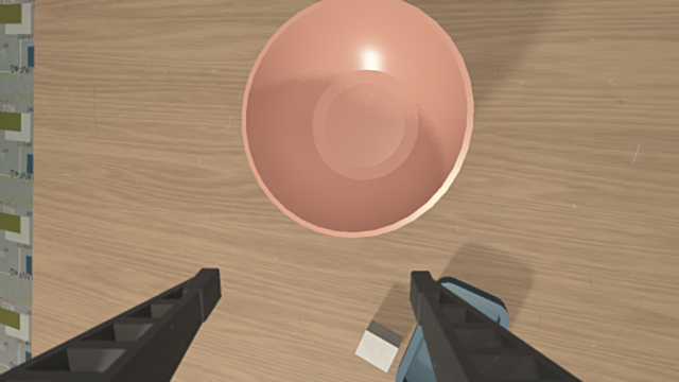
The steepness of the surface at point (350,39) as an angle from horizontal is 51 degrees.
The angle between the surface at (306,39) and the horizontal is 62 degrees.
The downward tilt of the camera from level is 72 degrees.
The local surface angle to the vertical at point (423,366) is 90 degrees.
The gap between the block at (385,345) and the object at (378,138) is 7.0 cm.
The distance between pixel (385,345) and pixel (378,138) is 13.2 cm.
